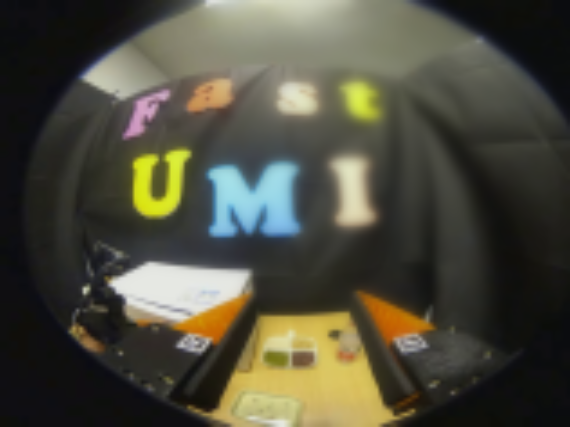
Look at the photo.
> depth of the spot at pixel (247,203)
68.1 cm
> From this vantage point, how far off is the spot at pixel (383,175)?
67.3 cm
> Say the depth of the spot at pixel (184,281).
44.4 cm
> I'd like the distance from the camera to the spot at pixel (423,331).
6.5 cm
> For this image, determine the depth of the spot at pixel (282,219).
68.6 cm
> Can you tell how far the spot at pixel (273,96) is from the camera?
66.3 cm
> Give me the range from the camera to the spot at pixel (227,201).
67.9 cm
